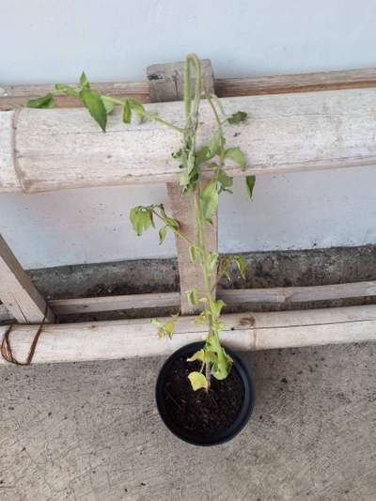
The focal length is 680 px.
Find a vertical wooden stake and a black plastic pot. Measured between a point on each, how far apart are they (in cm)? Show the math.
Vertical wooden stake: at (182, 202), depth ≈ 107.7 cm
Black plastic pot: at (238, 418), depth ≈ 131.1 cm
Difference across the image ≈ 41.3 cm
Depth difference = 131.1 - 107.7 = 23.4 cm
Distance = √(difference across the image² + depth difference²) = √(41.3² + 23.4²) = 47.5 cm
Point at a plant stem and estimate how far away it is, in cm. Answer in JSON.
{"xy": [149, 116], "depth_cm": 89.0}
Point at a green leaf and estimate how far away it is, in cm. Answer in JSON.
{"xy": [95, 106], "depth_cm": 89.2}
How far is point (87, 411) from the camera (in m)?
1.452
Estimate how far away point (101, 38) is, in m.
1.064
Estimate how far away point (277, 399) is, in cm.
145.0
